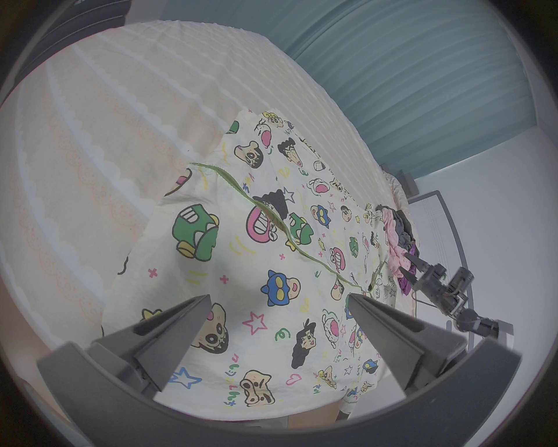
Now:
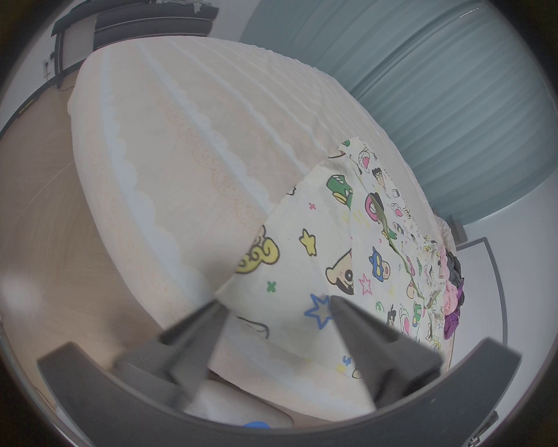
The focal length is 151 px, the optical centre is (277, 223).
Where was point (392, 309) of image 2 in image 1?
[308, 324]
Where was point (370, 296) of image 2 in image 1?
[264, 331]
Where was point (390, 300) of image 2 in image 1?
[303, 317]
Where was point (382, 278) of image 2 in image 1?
[287, 300]
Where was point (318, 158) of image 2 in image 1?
[178, 177]
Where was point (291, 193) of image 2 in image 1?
[122, 270]
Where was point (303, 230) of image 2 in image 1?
[143, 310]
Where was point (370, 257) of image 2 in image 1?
[262, 288]
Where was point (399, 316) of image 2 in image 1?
[322, 324]
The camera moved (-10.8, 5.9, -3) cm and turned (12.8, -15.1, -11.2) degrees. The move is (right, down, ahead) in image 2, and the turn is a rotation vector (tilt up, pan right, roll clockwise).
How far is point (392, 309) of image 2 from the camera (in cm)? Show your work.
Same point in image 1: (308, 324)
Lens distortion: too large to triangulate
Estimated depth ≈ 16.0 cm
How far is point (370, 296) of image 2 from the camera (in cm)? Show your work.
Same point in image 1: (264, 331)
Lens distortion: too large to triangulate
Estimated depth ≈ 14.1 cm
